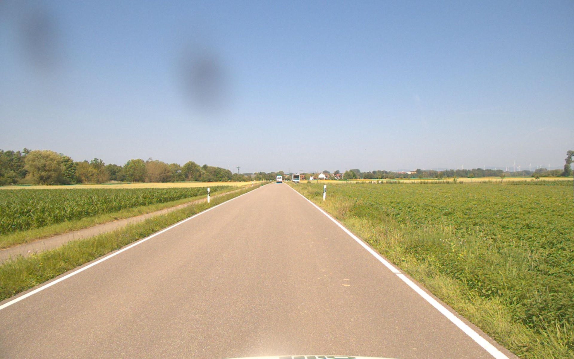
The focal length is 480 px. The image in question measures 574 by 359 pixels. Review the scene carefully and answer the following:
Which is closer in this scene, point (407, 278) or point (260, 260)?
point (407, 278)

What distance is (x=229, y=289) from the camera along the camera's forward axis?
673cm

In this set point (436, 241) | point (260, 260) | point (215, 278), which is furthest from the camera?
point (436, 241)

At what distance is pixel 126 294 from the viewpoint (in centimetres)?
660

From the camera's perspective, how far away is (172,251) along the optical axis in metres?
10.4

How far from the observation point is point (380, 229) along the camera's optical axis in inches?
485

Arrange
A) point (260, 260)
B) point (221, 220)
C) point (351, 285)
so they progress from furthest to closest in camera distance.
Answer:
1. point (221, 220)
2. point (260, 260)
3. point (351, 285)

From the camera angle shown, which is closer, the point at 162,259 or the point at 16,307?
the point at 16,307

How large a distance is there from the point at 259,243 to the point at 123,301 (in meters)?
5.09

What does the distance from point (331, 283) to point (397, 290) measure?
943 millimetres

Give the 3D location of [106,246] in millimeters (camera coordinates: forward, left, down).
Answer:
(11066, 4237, 1518)

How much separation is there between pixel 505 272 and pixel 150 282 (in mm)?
5087

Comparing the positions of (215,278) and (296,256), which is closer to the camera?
(215,278)

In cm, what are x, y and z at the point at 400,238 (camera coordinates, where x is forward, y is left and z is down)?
(1048, -237, 127)

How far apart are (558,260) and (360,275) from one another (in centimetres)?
350

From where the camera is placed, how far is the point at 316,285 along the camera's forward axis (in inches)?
274

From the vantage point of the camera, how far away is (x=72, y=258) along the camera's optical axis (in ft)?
30.1

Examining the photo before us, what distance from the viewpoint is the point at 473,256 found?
848cm

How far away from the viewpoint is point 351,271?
7.88m

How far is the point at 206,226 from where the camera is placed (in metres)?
15.6

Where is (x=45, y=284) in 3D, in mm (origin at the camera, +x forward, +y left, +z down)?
(7671, 3912, 1637)

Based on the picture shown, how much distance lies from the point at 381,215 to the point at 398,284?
10.1 m

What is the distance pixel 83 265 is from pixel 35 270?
1207 millimetres
